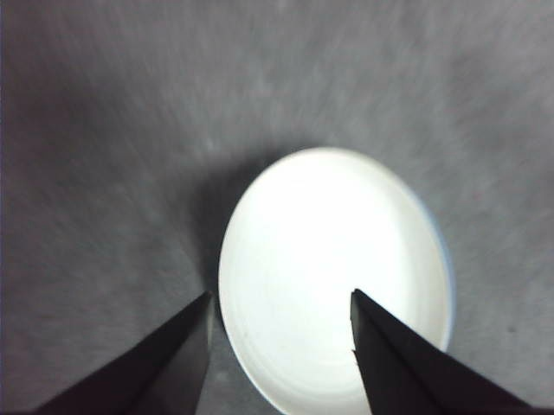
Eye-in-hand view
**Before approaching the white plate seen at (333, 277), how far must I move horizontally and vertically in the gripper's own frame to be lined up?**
right: 0.039 meters, down: 0.092 meters

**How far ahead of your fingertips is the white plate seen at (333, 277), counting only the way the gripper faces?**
about 0.171 meters

